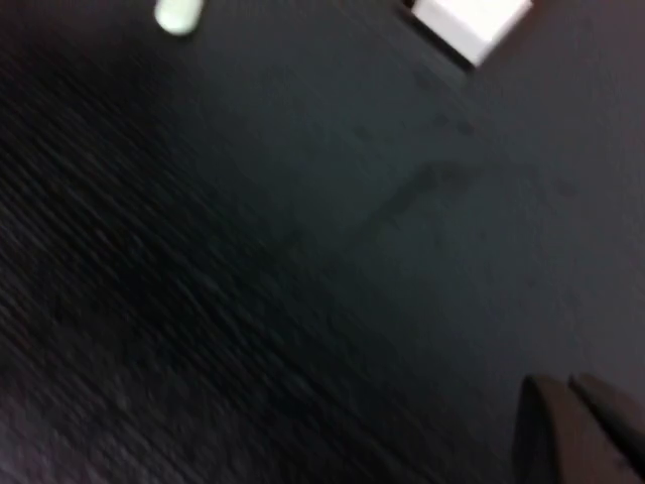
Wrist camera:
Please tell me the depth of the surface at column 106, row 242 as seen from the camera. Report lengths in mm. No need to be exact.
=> 325
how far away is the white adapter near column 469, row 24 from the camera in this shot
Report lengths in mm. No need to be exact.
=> 379
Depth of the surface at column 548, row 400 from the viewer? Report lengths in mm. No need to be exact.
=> 102
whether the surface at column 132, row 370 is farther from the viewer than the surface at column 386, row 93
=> nope
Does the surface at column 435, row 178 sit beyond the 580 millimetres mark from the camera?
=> nope
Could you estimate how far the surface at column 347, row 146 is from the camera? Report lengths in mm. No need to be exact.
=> 367
